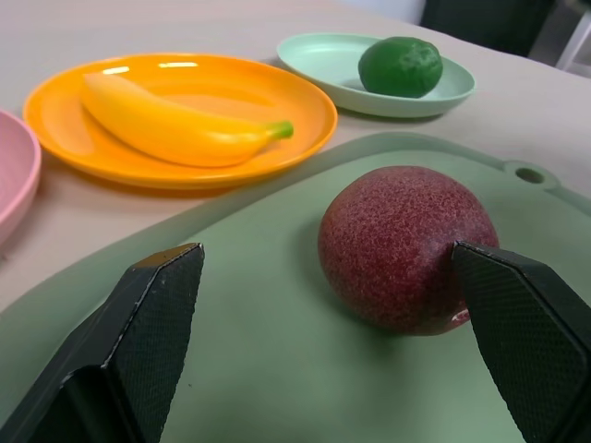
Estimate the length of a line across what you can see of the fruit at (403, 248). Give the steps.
Physical span ~ 5.9 cm
Edge pixels: (373, 323), (435, 170)
Apparent span = sqrt((435 - 373)**2 + (323 - 170)**2) = 165 px
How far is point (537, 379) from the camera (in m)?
0.066
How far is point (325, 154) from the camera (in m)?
0.250
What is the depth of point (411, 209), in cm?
11.8
